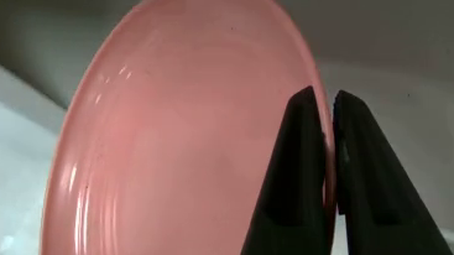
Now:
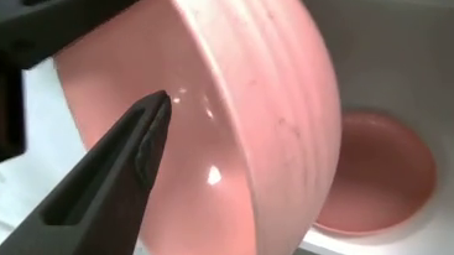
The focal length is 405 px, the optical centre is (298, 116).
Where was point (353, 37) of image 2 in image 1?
out of view
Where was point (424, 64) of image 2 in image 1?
out of view
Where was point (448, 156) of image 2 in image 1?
out of view
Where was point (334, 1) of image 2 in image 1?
out of view
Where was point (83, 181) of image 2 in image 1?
on the gripper
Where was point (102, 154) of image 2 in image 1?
on the gripper
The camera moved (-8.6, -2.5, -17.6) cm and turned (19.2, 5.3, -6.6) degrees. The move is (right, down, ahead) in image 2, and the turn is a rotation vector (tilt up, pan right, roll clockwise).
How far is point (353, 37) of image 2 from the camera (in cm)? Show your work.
Match in image 1: out of view, so can't triangulate
Depth by eye ≈ 62.9 cm
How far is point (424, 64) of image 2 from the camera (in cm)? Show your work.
Match in image 1: out of view, so can't triangulate
Depth by eye ≈ 56.6 cm
